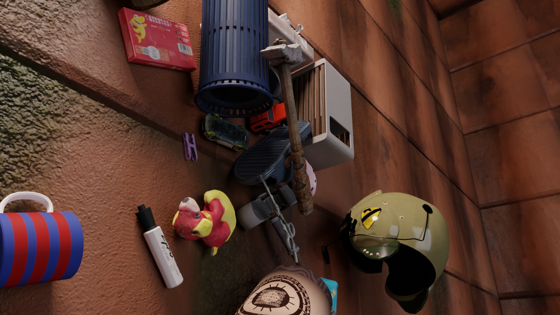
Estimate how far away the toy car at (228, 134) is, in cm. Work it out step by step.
Opposite edges: (202, 123), (248, 141)
Real size ≈ 9.2 cm
Size in pixels = √((248 - 202)² + (141 - 123)²) = 49 px
Focal length ≈ 400 px
Depth = focal length × real size / size in pixels = 400 × 9.2 / 49 = 75.1 cm
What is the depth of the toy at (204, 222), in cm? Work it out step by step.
Opposite edges: (180, 202), (232, 233)
Real size ≈ 9.7 cm
Size in pixels = √((232 - 180)² + (233 - 202)²) = 61 px
Depth = focal length × real size / size in pixels = 400 × 9.7 / 61 = 63.6 cm
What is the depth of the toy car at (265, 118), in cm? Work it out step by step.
Opposite edges: (250, 128), (285, 110)
Real size ≈ 8.2 cm
Size in pixels = √((285 - 250)² + (128 - 110)²) = 39 px
Depth = focal length × real size / size in pixels = 400 × 8.2 / 39 = 84.1 cm
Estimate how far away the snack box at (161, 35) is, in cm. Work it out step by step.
Opposite edges: (118, 11), (195, 69)
Real size ≈ 16.6 cm
Size in pixels = √((195 - 118)² + (69 - 11)²) = 96 px
Depth = focal length × real size / size in pixels = 400 × 16.6 / 96 = 69.2 cm
